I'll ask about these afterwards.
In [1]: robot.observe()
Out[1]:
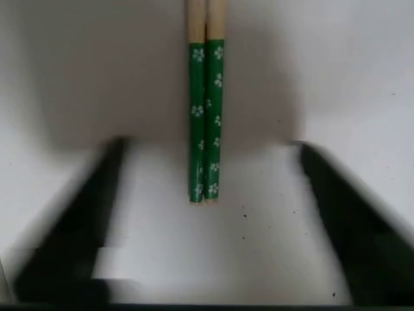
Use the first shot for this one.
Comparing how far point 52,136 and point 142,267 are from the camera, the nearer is point 52,136.
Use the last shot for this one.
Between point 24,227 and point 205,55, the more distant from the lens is point 24,227.
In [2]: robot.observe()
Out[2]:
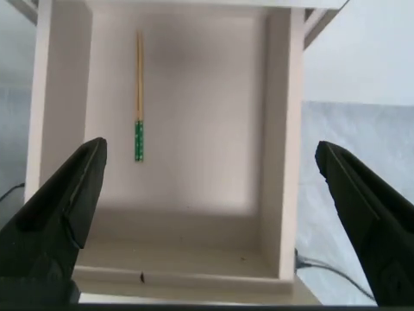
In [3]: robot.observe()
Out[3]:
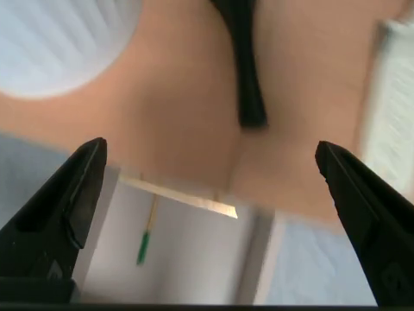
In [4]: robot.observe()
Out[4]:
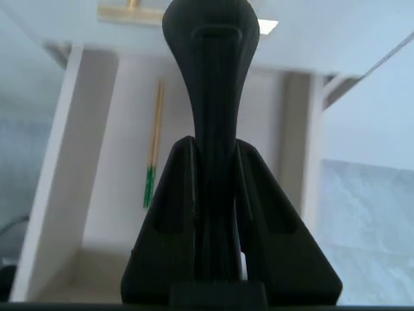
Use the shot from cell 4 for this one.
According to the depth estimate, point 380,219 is 837 mm from the camera.
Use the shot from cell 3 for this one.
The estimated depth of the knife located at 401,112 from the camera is 218 mm.
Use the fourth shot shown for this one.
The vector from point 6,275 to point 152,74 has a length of 538 mm.
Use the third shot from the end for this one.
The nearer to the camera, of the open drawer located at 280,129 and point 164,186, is the open drawer located at 280,129.
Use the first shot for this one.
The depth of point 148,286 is 171 mm.
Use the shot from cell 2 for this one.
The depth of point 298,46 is 365 mm.
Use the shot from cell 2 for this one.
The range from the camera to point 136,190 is 496 mm.
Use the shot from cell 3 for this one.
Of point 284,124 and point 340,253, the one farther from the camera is point 340,253.
